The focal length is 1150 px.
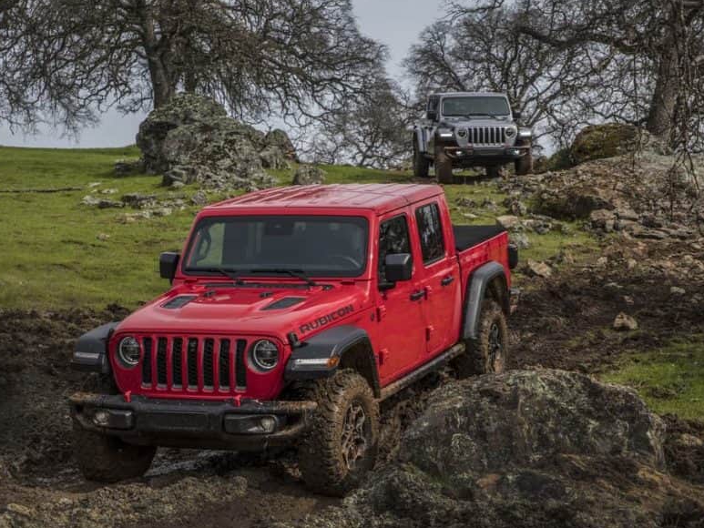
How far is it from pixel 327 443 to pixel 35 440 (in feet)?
11.3

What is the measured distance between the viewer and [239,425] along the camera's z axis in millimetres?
7875

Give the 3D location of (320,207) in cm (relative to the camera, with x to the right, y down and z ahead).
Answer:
(-26, -47, 954)

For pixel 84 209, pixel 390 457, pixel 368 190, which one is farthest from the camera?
pixel 84 209

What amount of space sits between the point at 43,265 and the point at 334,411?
36.6 ft

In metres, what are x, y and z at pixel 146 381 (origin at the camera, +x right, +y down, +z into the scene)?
(-1.48, 0.85, 8.27)

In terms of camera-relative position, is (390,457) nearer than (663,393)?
Yes

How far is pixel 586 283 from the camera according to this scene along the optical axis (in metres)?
18.9

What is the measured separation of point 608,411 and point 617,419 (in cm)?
8

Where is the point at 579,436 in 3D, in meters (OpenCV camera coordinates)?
(1.56, 1.18, 7.88)

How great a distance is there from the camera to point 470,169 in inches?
1397

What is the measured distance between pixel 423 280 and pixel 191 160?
17.8 metres

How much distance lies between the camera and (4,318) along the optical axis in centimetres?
1422

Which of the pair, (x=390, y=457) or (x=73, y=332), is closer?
(x=390, y=457)

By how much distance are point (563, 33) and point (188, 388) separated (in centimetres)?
2811

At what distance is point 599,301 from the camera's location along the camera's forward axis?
1763 centimetres

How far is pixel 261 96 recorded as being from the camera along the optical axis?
115ft

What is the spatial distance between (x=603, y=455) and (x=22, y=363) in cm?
663

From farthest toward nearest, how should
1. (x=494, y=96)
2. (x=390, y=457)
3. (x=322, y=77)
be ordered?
(x=322, y=77)
(x=494, y=96)
(x=390, y=457)

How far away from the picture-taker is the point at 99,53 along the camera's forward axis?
114 feet

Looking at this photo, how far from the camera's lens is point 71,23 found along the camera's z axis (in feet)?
107

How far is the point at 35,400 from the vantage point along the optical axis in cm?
1120

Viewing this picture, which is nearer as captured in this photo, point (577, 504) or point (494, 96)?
point (577, 504)
